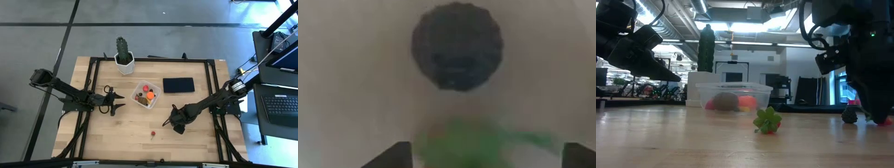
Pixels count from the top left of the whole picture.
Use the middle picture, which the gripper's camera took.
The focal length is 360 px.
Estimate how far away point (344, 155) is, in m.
0.114
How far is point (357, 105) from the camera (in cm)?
11.0
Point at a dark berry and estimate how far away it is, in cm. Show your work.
Location: (457, 45)
Edges: (433, 9), (483, 83)
Span in the image = √((483 − 433)² + (83 − 9)²) = 89 px
Physical span ≈ 2.5 cm
Distance from the camera = focal length × physical span ÷ span in the image = 360 × 2.5 ÷ 89 = 10.1 cm
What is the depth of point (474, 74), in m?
0.099
